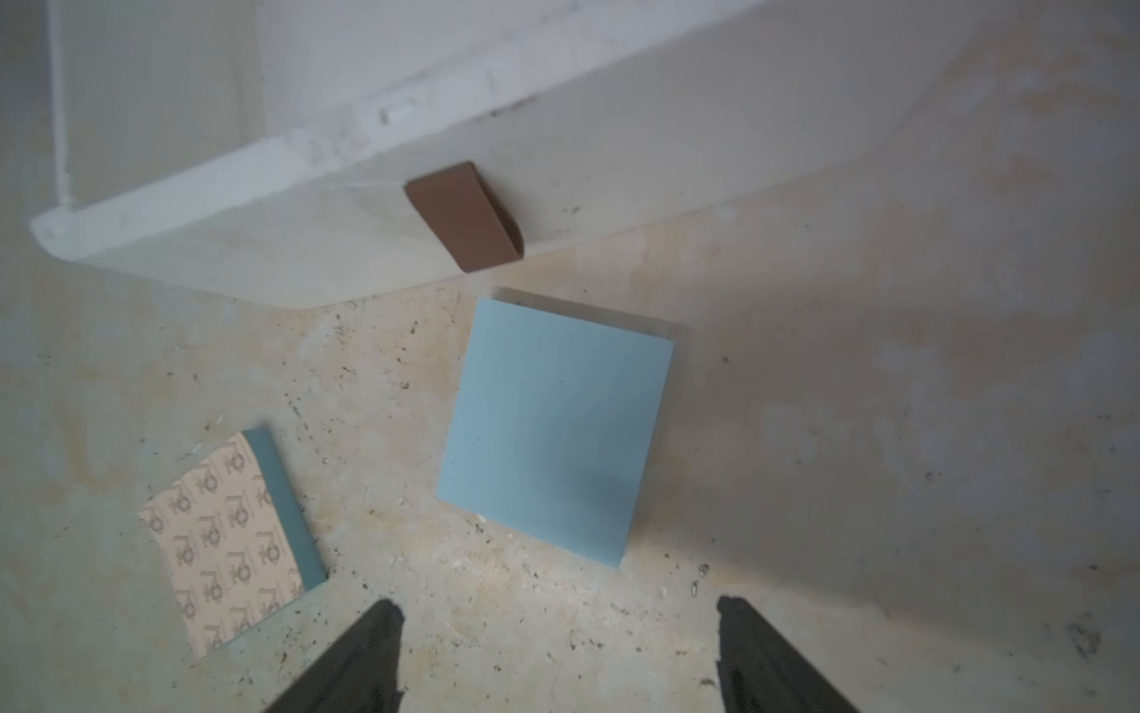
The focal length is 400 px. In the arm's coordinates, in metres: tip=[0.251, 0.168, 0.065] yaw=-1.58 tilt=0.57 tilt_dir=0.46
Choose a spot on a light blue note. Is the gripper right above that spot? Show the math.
Light blue note: pixel (564, 382)
Going straight down, the gripper lands at: (613, 537)
Offset right in the image: about -0.017 m
Offset up in the image: about 0.049 m
Image right, in the arm's axes = (cos(yaw), sin(yaw)) = (cos(-1.58), sin(-1.58)) = (-0.009, -1.000)
Image up, in the arm's axes = (-sin(yaw), cos(yaw)) = (1.000, -0.009)
Move = offset right * image right + offset up * image up = -0.017 * (-0.009, -1.000) + 0.049 * (1.000, -0.009) = (0.049, 0.017) m
Target = tip + move = (0.251, 0.168) + (0.049, 0.017) = (0.300, 0.185) m
Length of the move = sqrt(0.049^2 + 0.017^2) = 0.052 m
Lined up (within 0.02 m)? 0.052 >= 0.02, so no
